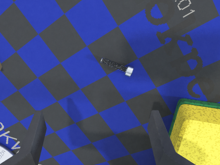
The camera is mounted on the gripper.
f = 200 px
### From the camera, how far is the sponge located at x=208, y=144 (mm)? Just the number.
124

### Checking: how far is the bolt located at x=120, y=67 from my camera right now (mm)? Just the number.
132

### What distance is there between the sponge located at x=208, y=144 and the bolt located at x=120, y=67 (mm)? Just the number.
71

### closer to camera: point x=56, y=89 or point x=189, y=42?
point x=189, y=42

